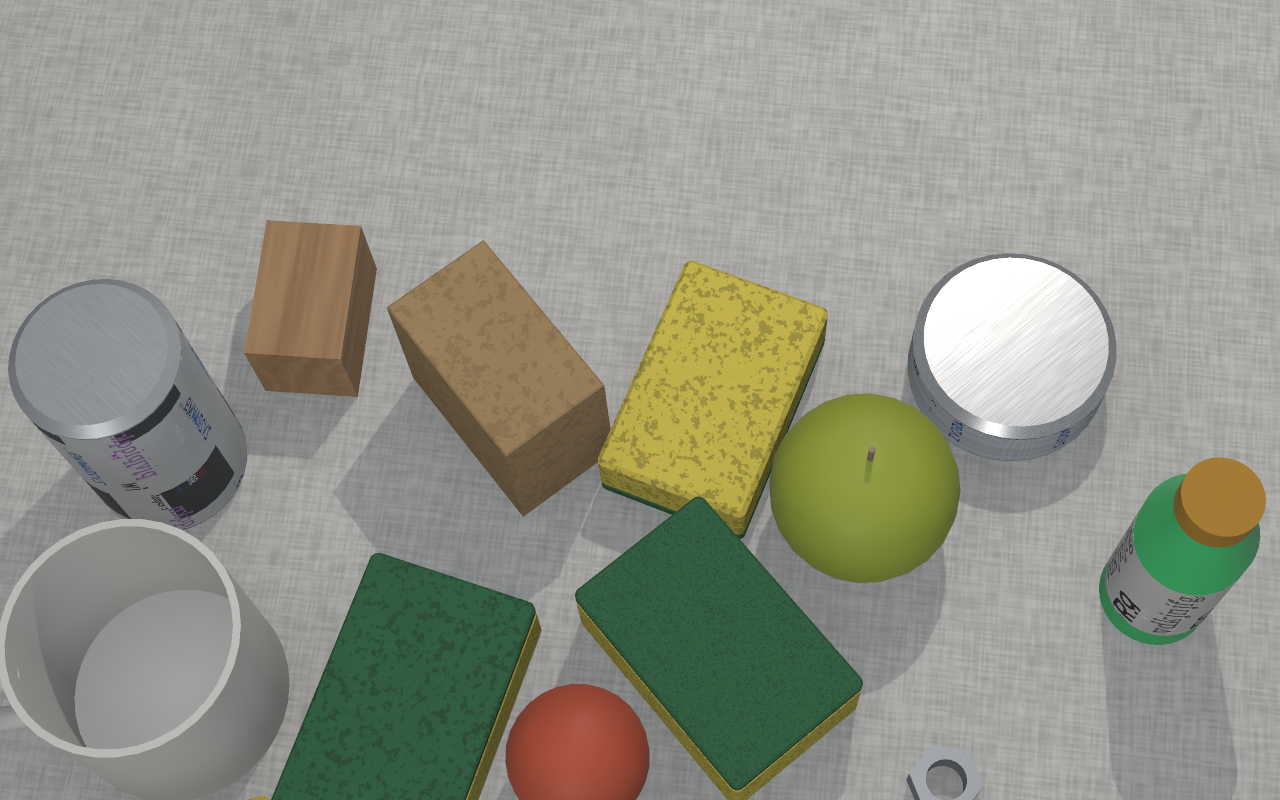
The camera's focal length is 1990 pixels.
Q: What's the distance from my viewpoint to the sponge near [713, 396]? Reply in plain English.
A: Along the camera's viewing axis, the sponge near [713, 396] is 831 mm out.
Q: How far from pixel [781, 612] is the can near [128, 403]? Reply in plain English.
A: The distance from the can near [128, 403] to pixel [781, 612] is 264 mm.
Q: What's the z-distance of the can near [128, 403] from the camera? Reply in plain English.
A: In camera coordinates, the can near [128, 403] has a depth of 743 mm.
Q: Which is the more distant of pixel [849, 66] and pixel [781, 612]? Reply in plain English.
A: Looking at pixel [849, 66] and pixel [781, 612], the one further back is pixel [849, 66].
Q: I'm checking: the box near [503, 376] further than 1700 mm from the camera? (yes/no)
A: no
